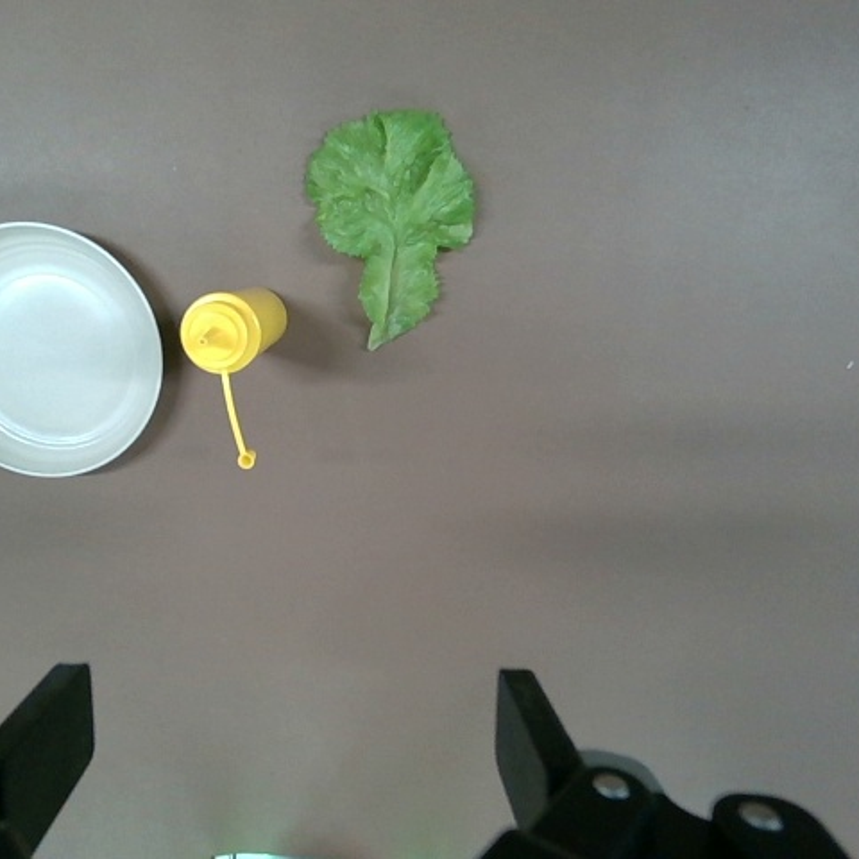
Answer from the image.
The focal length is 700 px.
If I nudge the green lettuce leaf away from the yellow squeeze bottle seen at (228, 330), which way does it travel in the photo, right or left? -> right
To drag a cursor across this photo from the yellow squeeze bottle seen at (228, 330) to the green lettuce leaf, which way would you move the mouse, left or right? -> right
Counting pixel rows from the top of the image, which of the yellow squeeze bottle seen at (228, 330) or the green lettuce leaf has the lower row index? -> the green lettuce leaf
